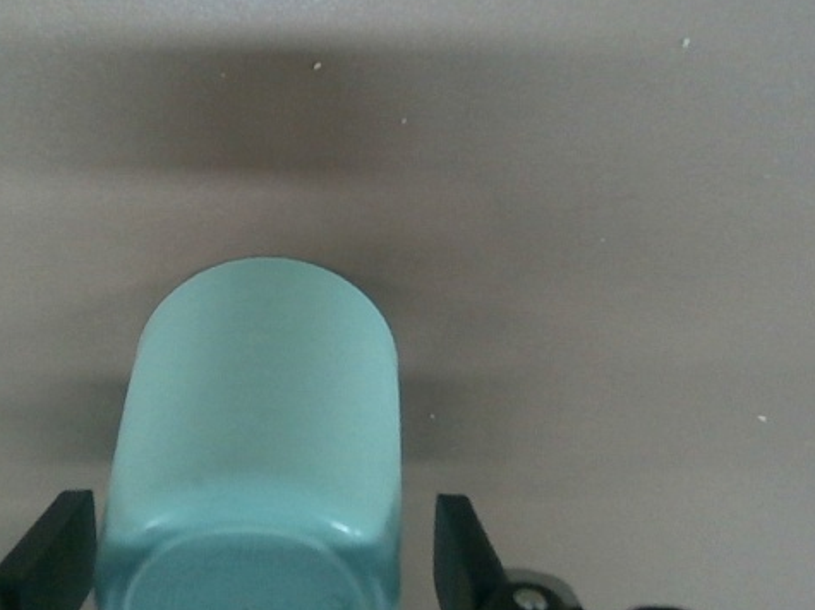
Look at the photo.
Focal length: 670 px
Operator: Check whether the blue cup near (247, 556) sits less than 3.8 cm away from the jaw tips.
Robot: No
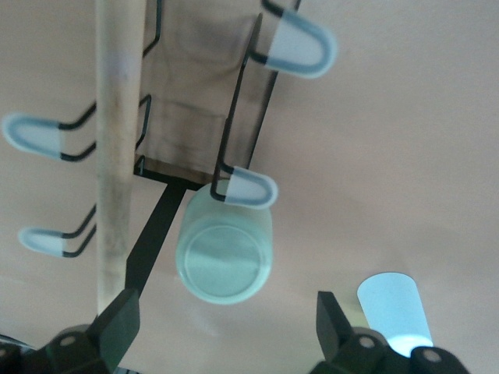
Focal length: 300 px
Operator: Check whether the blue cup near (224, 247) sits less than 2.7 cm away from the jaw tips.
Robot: No
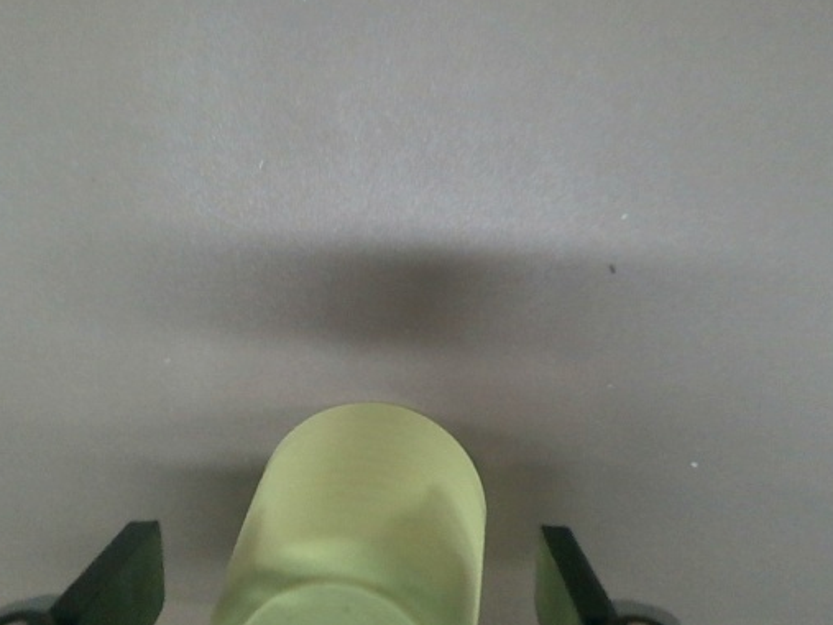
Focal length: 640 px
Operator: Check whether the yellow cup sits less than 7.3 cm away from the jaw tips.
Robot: Yes
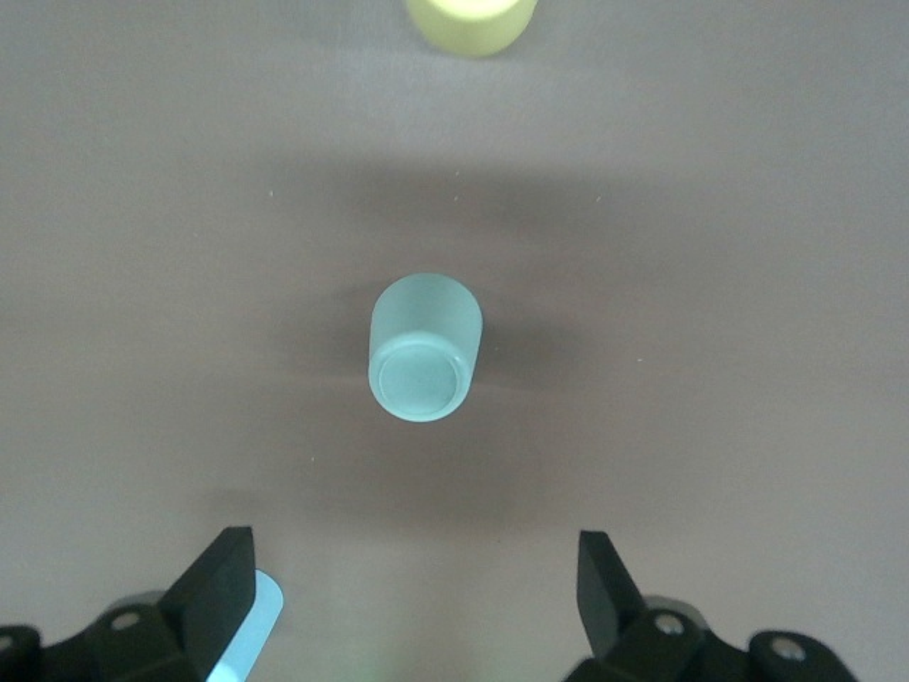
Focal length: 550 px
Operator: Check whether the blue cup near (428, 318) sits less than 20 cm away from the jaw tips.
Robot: Yes
